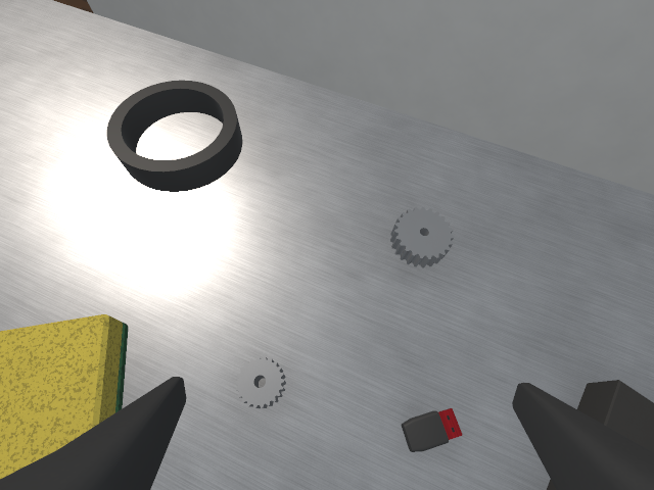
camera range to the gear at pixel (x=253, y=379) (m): 0.183
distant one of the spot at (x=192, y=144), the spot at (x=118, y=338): spot at (x=192, y=144)
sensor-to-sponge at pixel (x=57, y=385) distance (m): 0.170
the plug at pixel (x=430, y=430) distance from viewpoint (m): 0.183
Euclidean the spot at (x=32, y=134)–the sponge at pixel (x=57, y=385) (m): 0.222
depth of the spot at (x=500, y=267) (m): 0.238
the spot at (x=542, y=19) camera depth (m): 0.416
